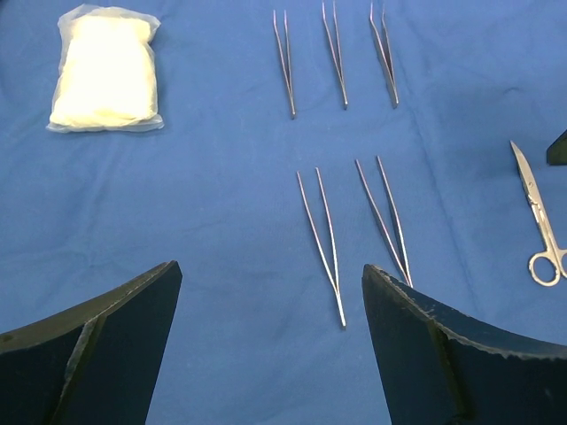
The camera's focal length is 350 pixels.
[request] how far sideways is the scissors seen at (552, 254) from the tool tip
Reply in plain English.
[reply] To be in line with the scissors seen at (552, 254), the fingertips should slide 9.3 inches right.
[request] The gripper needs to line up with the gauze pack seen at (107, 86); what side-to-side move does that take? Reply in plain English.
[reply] The arm's lateral step to align the jaws with the gauze pack seen at (107, 86) is 5.5 inches left.
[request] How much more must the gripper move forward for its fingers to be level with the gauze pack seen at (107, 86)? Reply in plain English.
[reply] Ignoring sideways offset, the gauze pack seen at (107, 86) is ahead of the fingertips along the gripper's pointing direction by 7.3 inches.
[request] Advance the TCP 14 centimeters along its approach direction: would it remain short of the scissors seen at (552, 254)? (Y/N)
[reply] N
